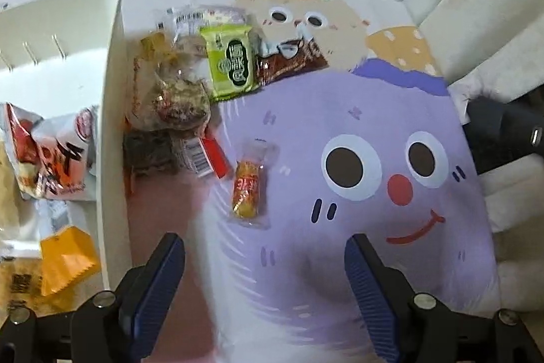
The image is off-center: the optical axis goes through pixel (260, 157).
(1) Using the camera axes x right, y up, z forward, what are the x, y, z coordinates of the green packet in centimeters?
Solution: (-2.8, 10.3, 26.5)
